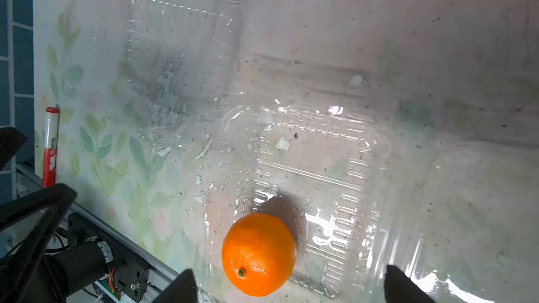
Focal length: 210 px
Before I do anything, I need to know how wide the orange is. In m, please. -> About 0.072 m.
